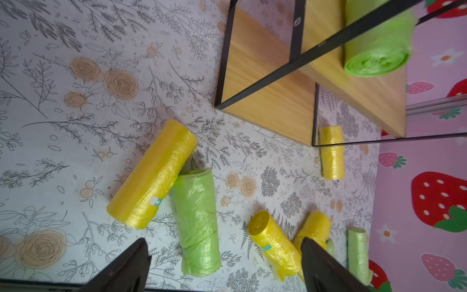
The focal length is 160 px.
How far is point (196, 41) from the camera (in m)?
0.281
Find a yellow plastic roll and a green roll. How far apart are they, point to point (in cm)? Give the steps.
Yellow plastic roll: at (133, 205), depth ≈ 19.0 cm
Green roll: at (193, 190), depth ≈ 22.2 cm
Difference across the image ≈ 6.3 cm
Depth difference = 22.2 - 19.0 = 3.2 cm
Total distance = √(difference across the image² + depth difference²) = √(6.3² + 3.2²) = 7.1 cm
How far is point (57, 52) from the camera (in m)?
0.193
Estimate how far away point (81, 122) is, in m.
0.201
